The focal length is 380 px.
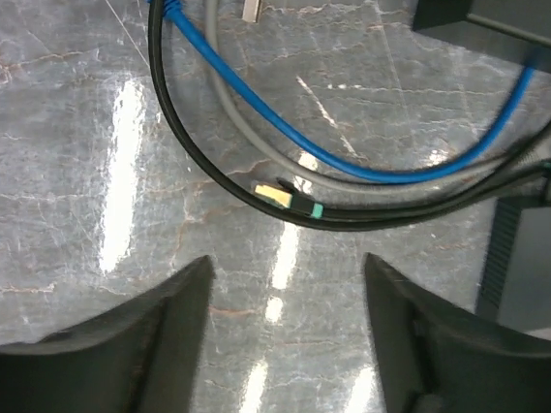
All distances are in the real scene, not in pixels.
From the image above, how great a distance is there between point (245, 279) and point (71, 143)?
126mm

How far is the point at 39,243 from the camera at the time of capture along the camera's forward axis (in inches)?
8.46

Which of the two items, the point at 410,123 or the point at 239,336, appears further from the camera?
the point at 239,336

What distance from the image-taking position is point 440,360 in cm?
7.2

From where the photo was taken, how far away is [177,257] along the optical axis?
23.2 cm

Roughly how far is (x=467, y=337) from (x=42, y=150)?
0.21 meters

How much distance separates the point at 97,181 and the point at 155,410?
0.15 metres

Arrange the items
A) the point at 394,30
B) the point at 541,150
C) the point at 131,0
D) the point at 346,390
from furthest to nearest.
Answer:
the point at 346,390, the point at 541,150, the point at 394,30, the point at 131,0

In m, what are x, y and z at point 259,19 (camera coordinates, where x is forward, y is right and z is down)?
(0.200, -0.008, -0.097)

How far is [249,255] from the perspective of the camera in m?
0.24

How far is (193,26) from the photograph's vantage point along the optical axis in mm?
188

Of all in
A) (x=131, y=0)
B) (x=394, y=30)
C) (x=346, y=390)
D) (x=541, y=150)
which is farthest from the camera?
(x=346, y=390)

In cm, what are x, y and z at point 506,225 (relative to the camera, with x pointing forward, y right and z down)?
(25.2, 15.9, 1.3)

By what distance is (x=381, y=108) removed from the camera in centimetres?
22.6

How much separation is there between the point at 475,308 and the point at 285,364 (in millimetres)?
154

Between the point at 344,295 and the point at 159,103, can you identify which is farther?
the point at 344,295

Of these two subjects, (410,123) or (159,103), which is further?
(410,123)

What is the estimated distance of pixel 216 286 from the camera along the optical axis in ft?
0.80

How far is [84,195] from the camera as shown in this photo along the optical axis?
21.2 cm

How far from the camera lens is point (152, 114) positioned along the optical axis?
0.20 m

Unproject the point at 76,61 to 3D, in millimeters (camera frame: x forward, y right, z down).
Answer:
(192, -98, -71)

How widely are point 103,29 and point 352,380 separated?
0.921 ft

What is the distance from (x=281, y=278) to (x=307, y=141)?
0.09 metres
